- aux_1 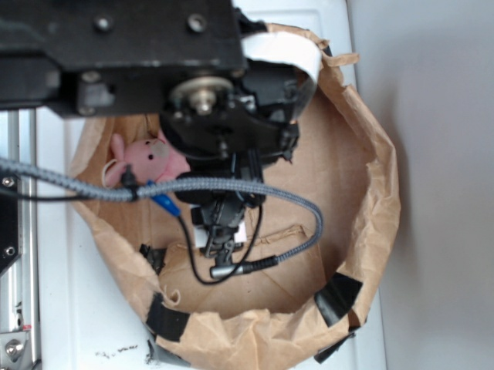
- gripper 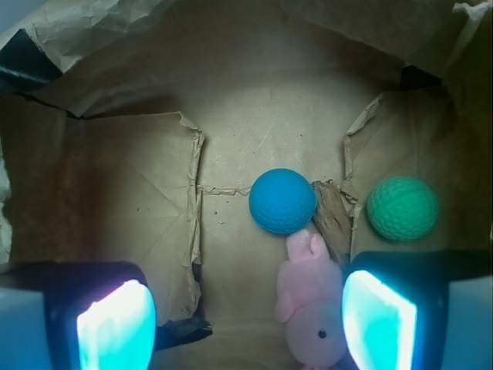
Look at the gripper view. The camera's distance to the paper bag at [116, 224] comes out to 18.6 cm.
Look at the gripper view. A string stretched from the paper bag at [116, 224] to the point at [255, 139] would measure 12.0 cm.
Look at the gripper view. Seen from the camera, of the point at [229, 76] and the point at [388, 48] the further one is the point at [229, 76].
